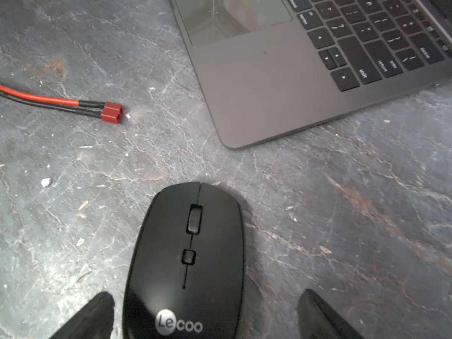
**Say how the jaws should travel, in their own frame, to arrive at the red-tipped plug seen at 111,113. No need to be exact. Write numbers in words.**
Seven centimetres left, six centimetres up, nine centimetres forward.

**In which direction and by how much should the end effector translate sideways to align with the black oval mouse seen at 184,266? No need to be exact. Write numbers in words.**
One centimetre left.

